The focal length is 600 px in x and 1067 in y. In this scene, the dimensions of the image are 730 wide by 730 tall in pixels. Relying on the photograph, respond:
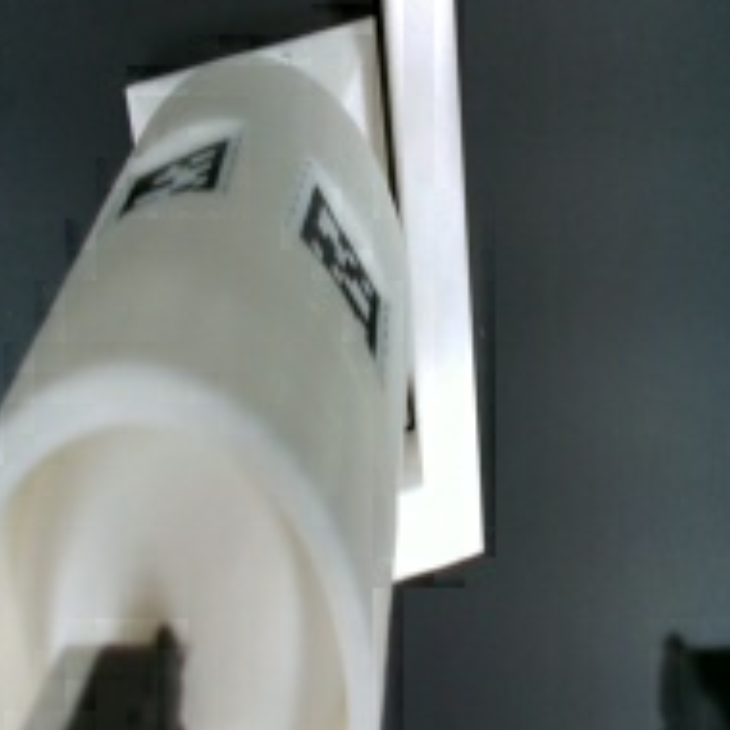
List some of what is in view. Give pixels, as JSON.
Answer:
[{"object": "shade", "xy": [213, 443]}]

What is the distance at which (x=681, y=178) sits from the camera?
0.227 m

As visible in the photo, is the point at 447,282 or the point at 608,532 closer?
the point at 447,282

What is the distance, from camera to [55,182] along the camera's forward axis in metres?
0.220

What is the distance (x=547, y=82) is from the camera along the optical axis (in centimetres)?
21.9

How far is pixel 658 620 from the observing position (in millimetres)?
261

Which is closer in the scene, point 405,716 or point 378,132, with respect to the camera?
point 378,132

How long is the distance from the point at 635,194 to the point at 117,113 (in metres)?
0.190

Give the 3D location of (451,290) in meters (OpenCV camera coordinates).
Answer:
(0.029, -0.014, 0.200)

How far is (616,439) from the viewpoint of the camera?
0.245 m

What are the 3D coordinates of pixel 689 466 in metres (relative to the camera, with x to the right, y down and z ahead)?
(0.134, 0.024, 0.248)

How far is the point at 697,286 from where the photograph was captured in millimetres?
235

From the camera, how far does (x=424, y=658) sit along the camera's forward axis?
261mm

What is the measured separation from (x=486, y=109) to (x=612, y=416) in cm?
8.8

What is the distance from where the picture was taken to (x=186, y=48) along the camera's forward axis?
21.3cm

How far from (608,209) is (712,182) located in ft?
0.130

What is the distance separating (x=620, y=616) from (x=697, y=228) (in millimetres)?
97

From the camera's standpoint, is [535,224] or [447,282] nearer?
[447,282]
